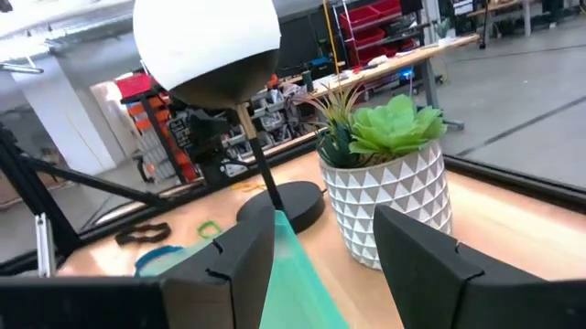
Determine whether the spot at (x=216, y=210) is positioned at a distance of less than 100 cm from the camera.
Yes.

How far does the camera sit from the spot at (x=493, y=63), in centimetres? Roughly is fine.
438

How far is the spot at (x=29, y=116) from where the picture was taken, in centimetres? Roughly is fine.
460

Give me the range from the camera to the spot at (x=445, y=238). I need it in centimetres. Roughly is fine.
8

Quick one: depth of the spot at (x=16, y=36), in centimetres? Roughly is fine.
440

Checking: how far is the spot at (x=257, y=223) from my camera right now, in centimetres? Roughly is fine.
9

